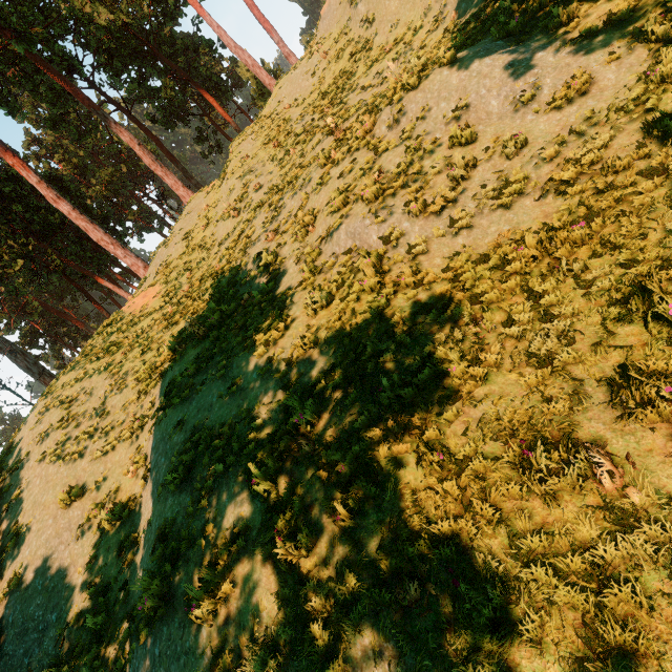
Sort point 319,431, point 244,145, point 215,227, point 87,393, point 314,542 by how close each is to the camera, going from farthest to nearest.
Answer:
point 244,145
point 215,227
point 87,393
point 319,431
point 314,542

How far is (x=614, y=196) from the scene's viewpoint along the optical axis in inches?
206

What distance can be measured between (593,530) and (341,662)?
117 inches

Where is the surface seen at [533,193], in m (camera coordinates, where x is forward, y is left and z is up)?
(6.30, -3.71, 2.67)

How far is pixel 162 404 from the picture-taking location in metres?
9.98

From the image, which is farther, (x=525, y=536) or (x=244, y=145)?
(x=244, y=145)

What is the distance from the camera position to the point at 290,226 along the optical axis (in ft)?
39.0

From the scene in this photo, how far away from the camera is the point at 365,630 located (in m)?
3.77

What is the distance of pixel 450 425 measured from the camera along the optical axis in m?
4.63

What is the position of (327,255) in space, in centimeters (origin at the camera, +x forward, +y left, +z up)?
(917, 24, 219)

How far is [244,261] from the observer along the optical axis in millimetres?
12430

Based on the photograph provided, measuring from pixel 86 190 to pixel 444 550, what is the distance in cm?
5810

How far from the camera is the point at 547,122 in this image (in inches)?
267

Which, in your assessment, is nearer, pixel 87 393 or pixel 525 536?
pixel 525 536

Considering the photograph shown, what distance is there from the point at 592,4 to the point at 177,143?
91627mm

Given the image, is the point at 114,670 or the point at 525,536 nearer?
the point at 525,536

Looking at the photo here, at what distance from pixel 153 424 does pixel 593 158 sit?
11.8 metres

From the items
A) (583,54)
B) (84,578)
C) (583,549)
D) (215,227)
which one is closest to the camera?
(583,549)

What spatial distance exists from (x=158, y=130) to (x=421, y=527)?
9870 cm

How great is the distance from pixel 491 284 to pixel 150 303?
1681 centimetres

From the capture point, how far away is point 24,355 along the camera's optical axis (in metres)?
25.8

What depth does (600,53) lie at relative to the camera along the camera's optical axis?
6.72 metres

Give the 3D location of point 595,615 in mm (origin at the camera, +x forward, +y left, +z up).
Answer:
(2863, -2215, -2385)
